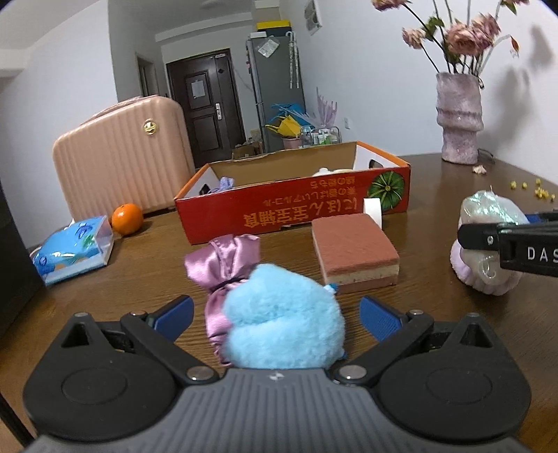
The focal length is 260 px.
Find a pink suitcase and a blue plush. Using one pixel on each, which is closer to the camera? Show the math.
Pink suitcase: at (130, 153), depth ≈ 42.9 cm
Blue plush: at (287, 321), depth ≈ 15.0 cm
Comparison: 15.0 < 42.9
Closer to the camera: blue plush
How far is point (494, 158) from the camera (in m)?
0.566
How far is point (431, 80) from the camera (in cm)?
78.4
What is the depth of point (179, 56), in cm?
355.2
